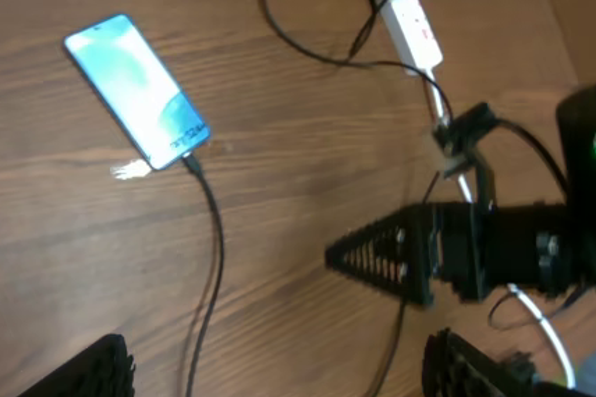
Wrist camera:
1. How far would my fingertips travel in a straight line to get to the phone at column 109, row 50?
42.9 centimetres
